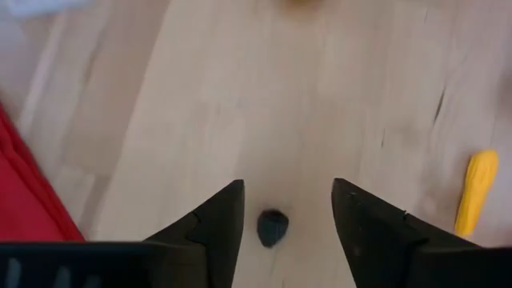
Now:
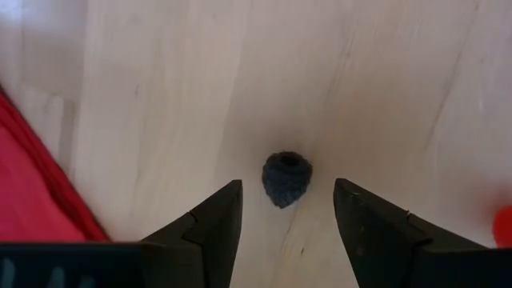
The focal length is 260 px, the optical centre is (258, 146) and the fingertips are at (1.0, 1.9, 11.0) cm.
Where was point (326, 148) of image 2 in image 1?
[297, 207]
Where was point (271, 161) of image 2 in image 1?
[263, 215]
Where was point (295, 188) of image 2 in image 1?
[280, 232]
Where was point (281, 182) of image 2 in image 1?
[268, 227]
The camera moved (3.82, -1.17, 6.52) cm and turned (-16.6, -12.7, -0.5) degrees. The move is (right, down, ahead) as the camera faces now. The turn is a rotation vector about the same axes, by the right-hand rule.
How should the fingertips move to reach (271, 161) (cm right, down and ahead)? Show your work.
In image 1: (263, 215)
Lens distortion: small
Corrected for the turn = (263, 215) rotated by (16.6, 12.7, 0.5) degrees = (321, 139)
Disparity in x = 321 − 271 = 50 px
Pixels from centre = 321 − 258 = 63 px
Depth = (focal length × move right − pixels from centre × move ahead) ÷ disparity = (260 × 3.82 − 63 × 6.52) ÷ 50 = (993.2 − 410.76) ÷ 50 = 582.44 ÷ 50 = 11.6 cm
Right of the camera = (x − centre x) × depth ÷ focal length = (271 − 258) × 11.6 ÷ 260 = 0.6 cm
Down from the camera = (y − centre y) × depth ÷ focal length = (161 − 146) × 11.6 ÷ 260 = 0.7 cm
Offset = (right, down, depth) − fingertips = (0.6, 0.7, 11.6) − (1.0, 1.9, 11.0) = (-0.4, -1.2, 0.6) cm
Between the fingers? maybe
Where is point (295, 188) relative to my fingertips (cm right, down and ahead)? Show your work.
In image 1: (280, 232)
Lens distortion: small
Corrected for the turn = (280, 232) rotated by (16.6, 12.7, 0.5) degrees = (337, 156)
Disparity in x = 337 − 295 = 42 px
Pixels from centre = 337 − 258 = 79 px
Depth = (focal length × move right − pixels from centre × move ahead) ÷ disparity = (260 × 3.82 − 79 × 6.52) ÷ 42 = (993.2 − 515.08) ÷ 42 = 478.12 ÷ 42 = 11.4 cm
Right of the camera = (x − centre x) × depth ÷ focal length = (295 − 258) × 11.4 ÷ 260 = 1.6 cm
Down from the camera = (y − centre y) × depth ÷ focal length = (188 − 146) × 11.4 ÷ 260 = 1.8 cm
Offset = (right, down, depth) − fingertips = (1.6, 1.8, 11.4) − (1.0, 1.9, 11.0) = (0.6, -0.1, 0.4) cm
Between the fingers? yes
